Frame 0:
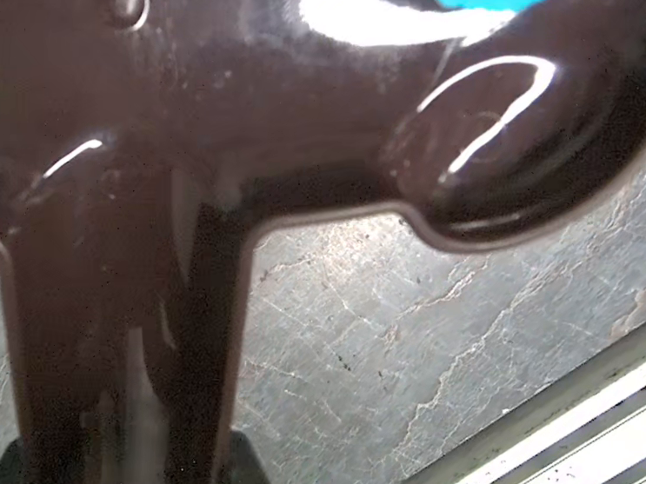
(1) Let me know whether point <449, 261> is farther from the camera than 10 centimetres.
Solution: yes
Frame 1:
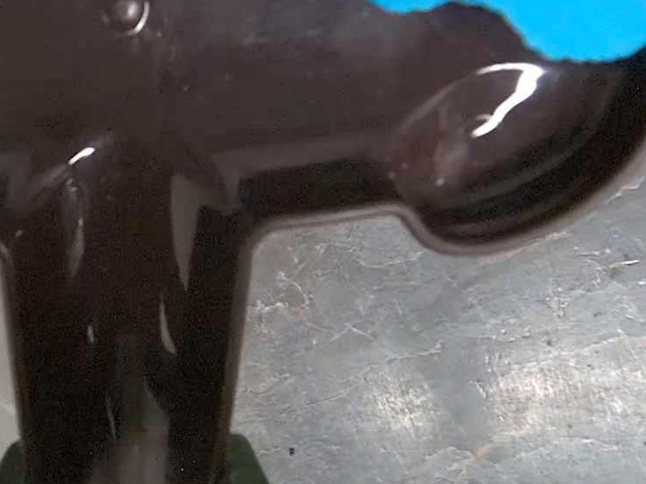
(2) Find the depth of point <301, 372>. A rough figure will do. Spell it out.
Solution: forty-three centimetres
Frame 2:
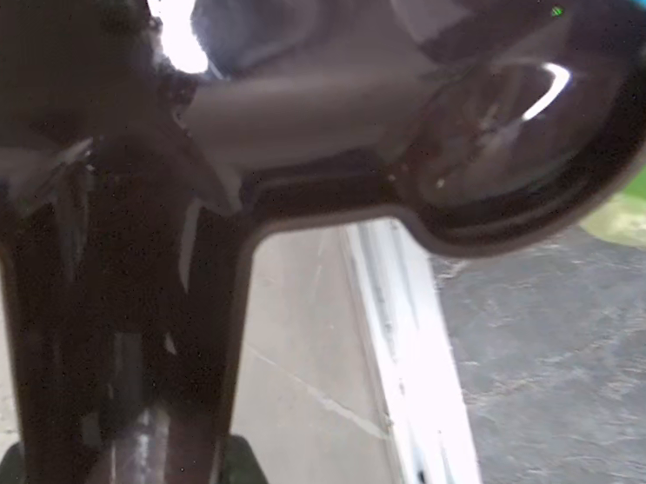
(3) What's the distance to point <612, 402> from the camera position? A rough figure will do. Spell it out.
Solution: forty-two centimetres
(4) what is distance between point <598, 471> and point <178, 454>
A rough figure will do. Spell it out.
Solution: forty centimetres
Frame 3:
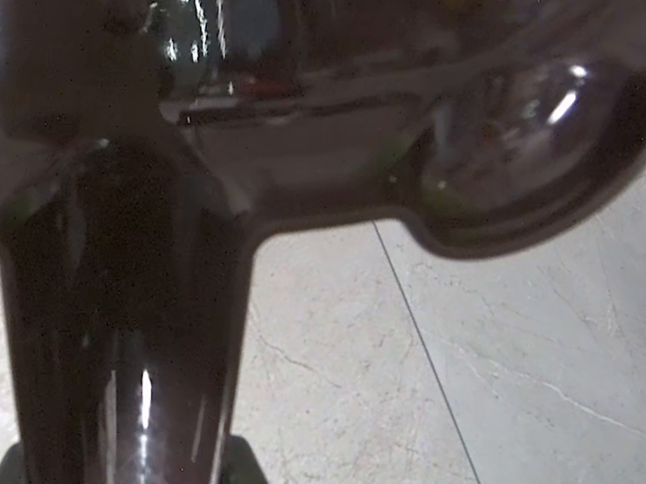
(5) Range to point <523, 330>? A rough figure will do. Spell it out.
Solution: forty-one centimetres
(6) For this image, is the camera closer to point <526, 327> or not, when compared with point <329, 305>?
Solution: no
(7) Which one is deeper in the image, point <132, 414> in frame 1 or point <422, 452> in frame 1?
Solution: point <422, 452> in frame 1
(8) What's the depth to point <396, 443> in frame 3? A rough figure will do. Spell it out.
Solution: thirty-six centimetres
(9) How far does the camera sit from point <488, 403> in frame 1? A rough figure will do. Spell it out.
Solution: forty-three centimetres
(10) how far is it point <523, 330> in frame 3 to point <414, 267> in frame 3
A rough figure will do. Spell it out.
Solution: eight centimetres
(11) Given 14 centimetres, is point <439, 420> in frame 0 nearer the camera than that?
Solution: no
